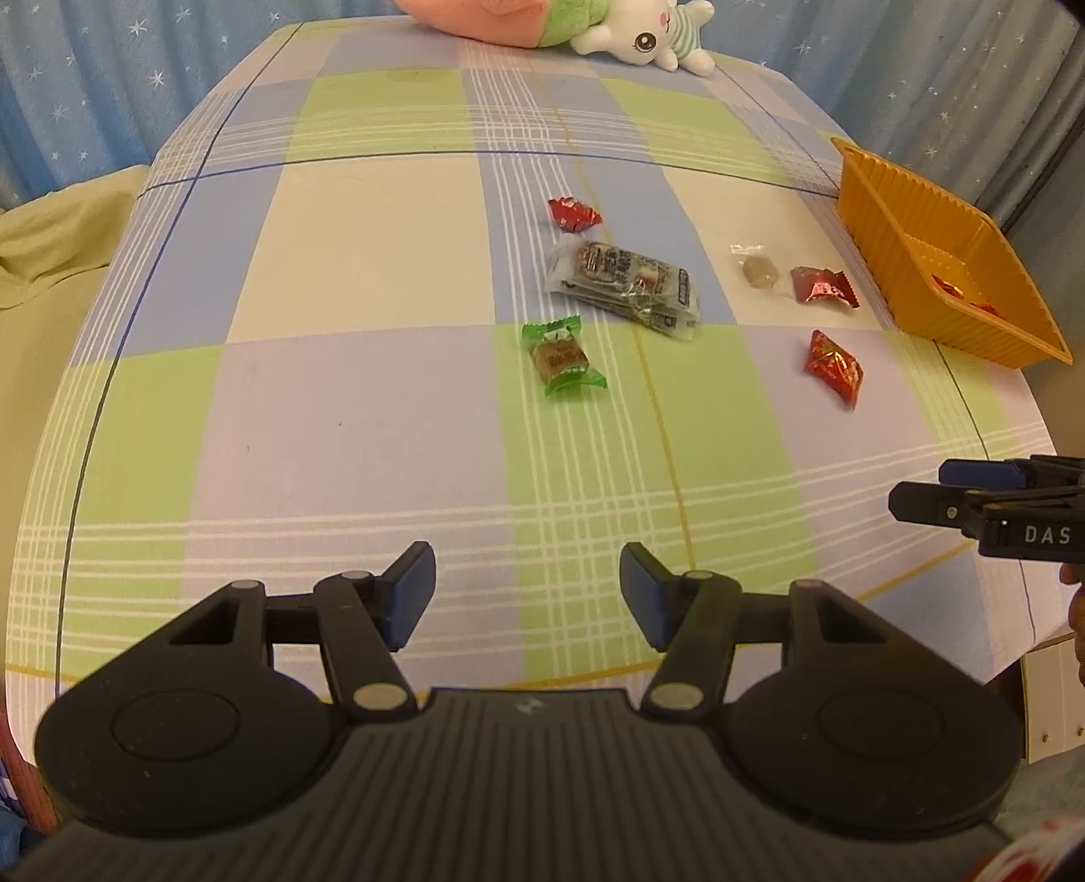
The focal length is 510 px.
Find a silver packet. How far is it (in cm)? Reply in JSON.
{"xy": [626, 283], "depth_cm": 25.9}
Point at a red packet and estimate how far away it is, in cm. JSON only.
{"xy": [822, 286], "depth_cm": 30.2}
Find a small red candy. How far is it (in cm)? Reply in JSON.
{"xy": [575, 214], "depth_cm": 29.0}
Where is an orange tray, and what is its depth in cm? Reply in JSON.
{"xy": [873, 218], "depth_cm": 31.7}
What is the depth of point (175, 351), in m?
0.227
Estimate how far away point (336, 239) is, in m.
0.277
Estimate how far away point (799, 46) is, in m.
0.649
